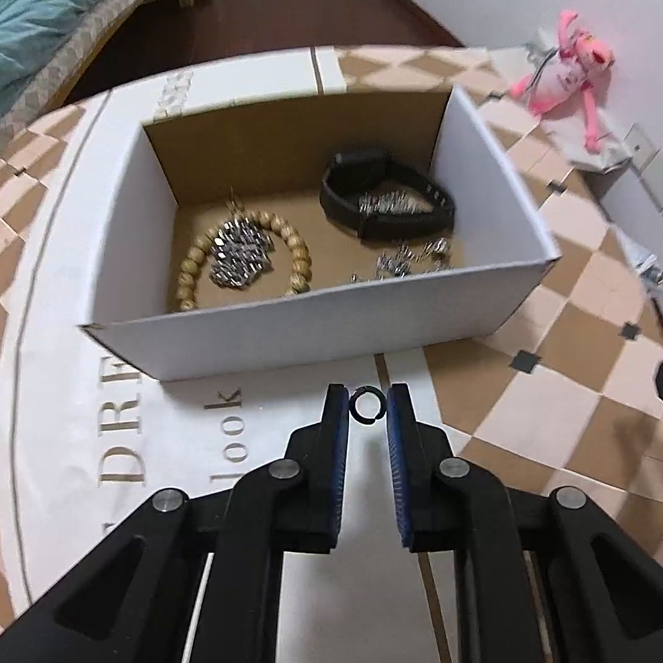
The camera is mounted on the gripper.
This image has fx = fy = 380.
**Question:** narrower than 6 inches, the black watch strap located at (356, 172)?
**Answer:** yes

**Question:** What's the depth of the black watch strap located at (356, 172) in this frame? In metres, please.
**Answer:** 0.211

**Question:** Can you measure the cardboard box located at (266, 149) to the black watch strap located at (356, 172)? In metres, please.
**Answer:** 0.053

